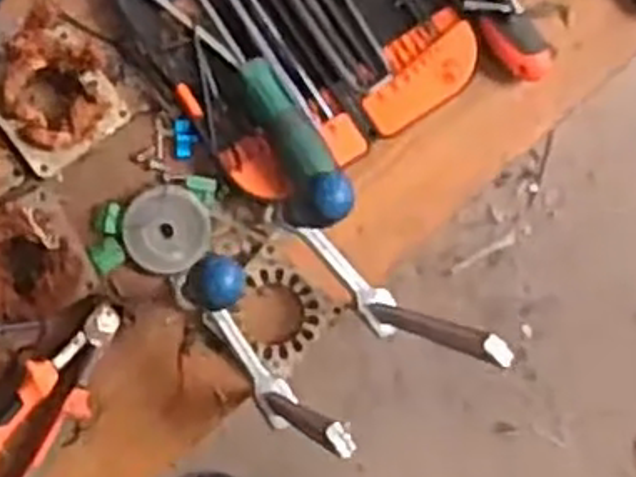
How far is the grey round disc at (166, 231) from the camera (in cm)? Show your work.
Edge pixels: (166, 184), (166, 278)
True size ≈ 6.7 cm
Size in pixels = 278 - 184 = 94 px
Focal length ≈ 1030 px
Distance from the camera = focal length * true size / size in pixels = 1030 * 6.7 / 94 = 73.4 cm
